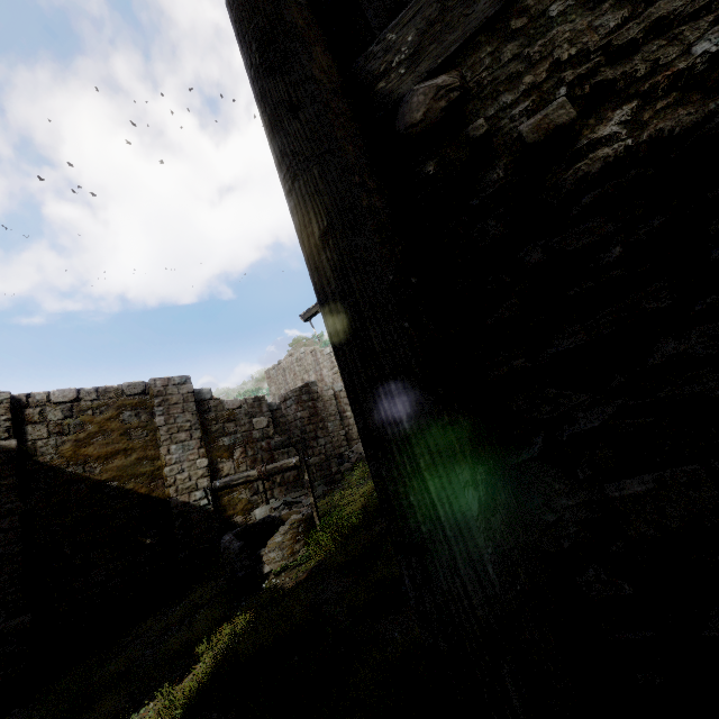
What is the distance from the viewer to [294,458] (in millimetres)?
8062

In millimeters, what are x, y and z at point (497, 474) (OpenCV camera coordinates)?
(510, 427, 1333)

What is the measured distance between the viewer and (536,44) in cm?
154

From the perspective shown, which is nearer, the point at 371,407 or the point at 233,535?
the point at 371,407

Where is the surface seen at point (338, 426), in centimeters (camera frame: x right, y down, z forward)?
(-131, 420, 2259)

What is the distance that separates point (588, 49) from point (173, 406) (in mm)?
13435

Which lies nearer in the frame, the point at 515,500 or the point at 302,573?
the point at 515,500

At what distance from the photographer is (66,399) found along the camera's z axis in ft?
35.6

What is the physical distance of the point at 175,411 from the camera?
485 inches

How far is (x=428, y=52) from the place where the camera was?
5.77 feet

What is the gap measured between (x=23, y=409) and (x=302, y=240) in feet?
41.8

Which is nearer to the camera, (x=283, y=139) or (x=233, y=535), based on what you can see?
(x=283, y=139)

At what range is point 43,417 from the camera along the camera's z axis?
1041 cm

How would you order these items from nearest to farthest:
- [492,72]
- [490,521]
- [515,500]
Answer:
[490,521] → [515,500] → [492,72]

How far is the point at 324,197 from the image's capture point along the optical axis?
1.64 m

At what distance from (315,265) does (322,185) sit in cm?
37

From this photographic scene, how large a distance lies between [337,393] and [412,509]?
74.7ft

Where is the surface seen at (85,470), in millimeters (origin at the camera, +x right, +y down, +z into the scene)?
(-8055, 3258, 10586)

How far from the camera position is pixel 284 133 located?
1817mm

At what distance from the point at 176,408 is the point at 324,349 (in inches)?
749

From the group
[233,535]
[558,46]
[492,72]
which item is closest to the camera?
[558,46]

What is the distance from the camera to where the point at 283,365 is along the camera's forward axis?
1417 inches

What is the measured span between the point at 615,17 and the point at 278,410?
67.7 feet
